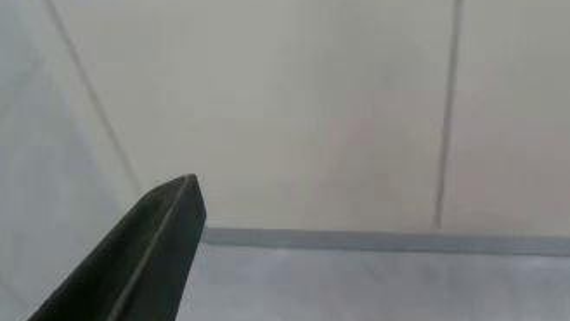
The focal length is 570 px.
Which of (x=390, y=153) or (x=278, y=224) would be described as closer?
(x=390, y=153)

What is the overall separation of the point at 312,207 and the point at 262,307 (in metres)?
0.18

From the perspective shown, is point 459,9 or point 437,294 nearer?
point 459,9

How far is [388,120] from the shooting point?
619 mm

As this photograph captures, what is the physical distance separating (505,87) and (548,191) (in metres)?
0.17

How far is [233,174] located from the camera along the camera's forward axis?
0.71m

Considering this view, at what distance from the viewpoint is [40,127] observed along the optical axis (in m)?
0.62

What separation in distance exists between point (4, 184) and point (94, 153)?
14.3 cm

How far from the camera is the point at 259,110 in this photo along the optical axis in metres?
0.63

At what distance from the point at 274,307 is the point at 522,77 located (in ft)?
1.51

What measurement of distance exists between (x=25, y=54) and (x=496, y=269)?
653 mm

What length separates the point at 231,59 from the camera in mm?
594

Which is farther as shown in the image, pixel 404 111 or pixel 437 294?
pixel 437 294

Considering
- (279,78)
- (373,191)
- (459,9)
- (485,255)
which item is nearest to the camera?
(459,9)

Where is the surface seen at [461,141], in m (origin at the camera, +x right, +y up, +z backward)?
(0.200, 0.023, -0.624)

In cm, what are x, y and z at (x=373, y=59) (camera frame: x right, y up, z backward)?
(9.0, 10.0, -56.8)

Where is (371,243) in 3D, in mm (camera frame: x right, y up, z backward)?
(134, -126, -853)

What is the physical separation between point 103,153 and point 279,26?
28.4 centimetres

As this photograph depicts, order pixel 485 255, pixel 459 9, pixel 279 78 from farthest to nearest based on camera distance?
1. pixel 485 255
2. pixel 279 78
3. pixel 459 9

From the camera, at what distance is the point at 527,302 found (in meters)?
0.75

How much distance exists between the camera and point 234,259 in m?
0.87

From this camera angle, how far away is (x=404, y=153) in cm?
64.8

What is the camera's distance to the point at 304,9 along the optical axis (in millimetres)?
542
